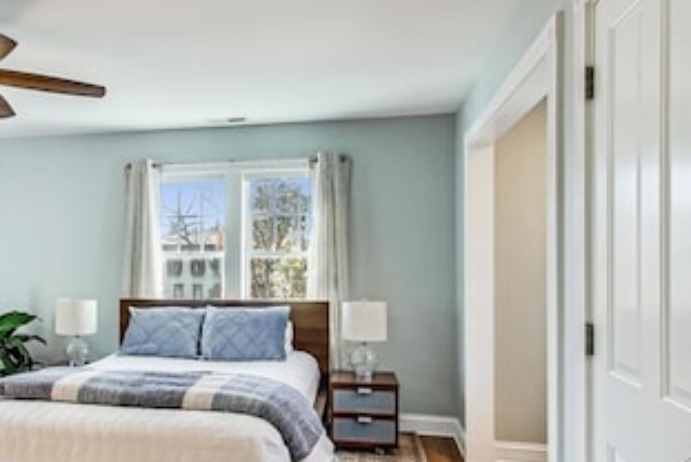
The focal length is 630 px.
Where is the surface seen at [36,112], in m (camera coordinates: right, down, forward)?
(-2.31, -0.89, 4.48)

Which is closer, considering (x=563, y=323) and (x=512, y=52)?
(x=563, y=323)

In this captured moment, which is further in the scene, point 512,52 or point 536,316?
point 536,316

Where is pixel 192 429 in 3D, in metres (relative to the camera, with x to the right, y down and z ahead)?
(-0.64, 0.83, 2.48)

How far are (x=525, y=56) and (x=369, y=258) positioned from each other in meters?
2.48

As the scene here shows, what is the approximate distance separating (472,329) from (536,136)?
1.32 meters

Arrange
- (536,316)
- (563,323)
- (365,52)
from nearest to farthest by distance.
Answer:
(563,323) < (365,52) < (536,316)

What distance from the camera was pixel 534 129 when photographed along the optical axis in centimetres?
447

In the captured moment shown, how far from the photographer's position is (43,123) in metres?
4.82

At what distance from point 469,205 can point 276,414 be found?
2160 millimetres

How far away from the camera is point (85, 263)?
5172 millimetres

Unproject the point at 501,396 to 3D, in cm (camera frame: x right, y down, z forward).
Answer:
(100, 112, 435)

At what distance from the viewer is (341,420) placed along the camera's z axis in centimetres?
430

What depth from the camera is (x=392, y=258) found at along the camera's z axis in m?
5.02

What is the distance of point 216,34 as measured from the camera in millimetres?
3222

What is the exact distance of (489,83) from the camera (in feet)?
12.1

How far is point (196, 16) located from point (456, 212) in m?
2.57

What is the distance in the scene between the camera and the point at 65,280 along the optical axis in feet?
16.9

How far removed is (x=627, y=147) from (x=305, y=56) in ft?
7.27

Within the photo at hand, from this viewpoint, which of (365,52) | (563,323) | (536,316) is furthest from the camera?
(536,316)

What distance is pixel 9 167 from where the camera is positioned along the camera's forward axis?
208 inches

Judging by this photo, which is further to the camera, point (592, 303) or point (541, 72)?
point (541, 72)

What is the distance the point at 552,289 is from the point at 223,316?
2628mm
